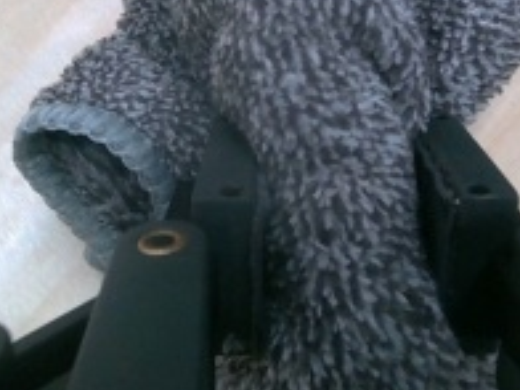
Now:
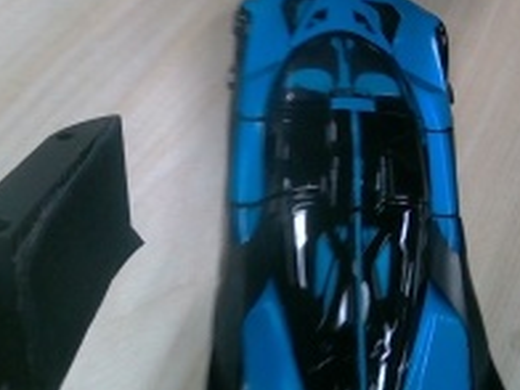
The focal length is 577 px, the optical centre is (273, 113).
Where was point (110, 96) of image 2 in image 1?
out of view
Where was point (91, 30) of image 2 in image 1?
out of view
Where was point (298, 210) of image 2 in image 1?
out of view
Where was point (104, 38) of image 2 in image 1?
out of view
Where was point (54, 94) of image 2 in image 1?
out of view
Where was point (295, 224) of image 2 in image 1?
out of view
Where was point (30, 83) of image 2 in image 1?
out of view
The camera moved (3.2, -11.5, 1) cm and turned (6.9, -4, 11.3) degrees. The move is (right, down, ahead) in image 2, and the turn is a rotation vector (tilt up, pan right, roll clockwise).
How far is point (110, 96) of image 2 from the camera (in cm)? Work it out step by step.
In image 1: out of view, so can't triangulate
Estimated depth ≈ 18.8 cm
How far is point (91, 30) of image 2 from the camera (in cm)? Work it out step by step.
In image 1: out of view, so can't triangulate
Estimated depth ≈ 19.9 cm
